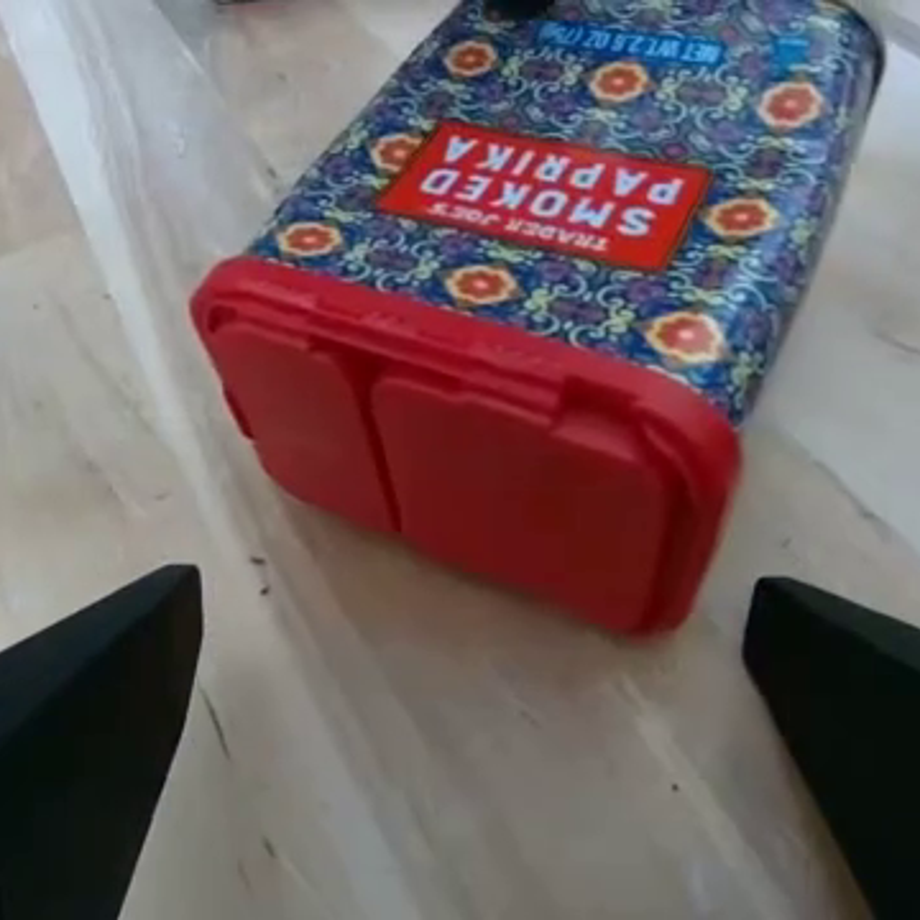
Sideways distance, fingertips to the red cap? Answer in cm. Format: JSON Use signs: + is left. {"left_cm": 0.4}
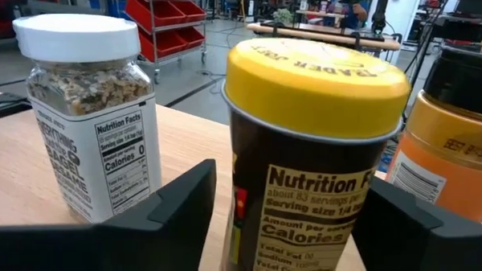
Sideways distance, fingertips to the white-lidded jar located at x=87, y=109? Answer in cm. Format: JSON Positive means left. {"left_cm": 8.2}
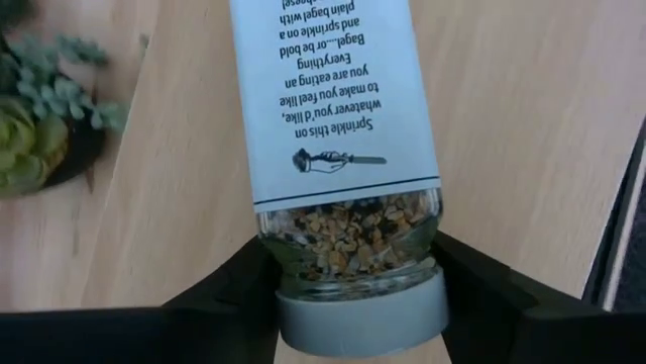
Sideways distance, fingertips to the seasoning jar located at x=338, y=131? Answer in cm. Format: JSON Positive means left. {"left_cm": 0.7}
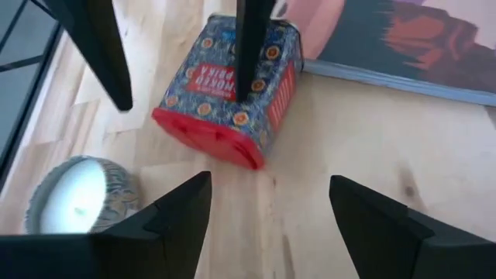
Sideways distance, fingertips to the tin located at x=229, y=88? Answer in cm. Format: JSON Positive means left. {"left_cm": 2.2}
